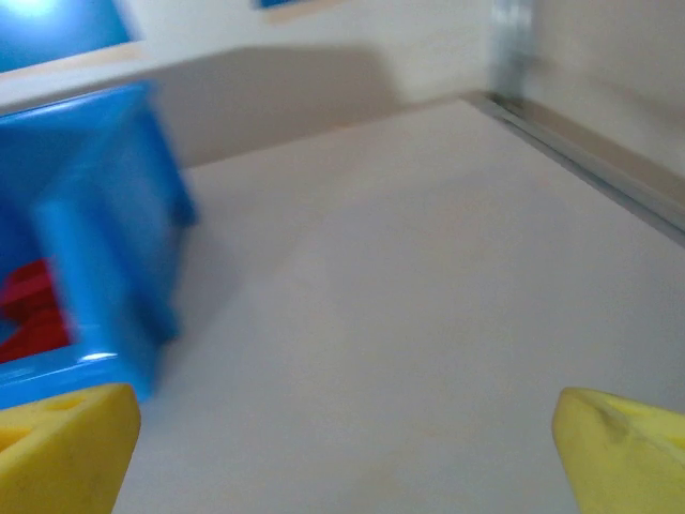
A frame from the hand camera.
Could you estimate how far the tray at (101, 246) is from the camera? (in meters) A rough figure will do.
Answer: 0.20 m
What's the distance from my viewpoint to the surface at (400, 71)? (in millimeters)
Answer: 487 mm
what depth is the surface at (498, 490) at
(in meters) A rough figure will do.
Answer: 0.16 m
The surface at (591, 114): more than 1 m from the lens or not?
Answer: Nope
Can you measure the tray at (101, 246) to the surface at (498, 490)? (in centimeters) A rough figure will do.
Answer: 20 cm
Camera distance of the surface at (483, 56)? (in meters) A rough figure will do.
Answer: 0.50 m
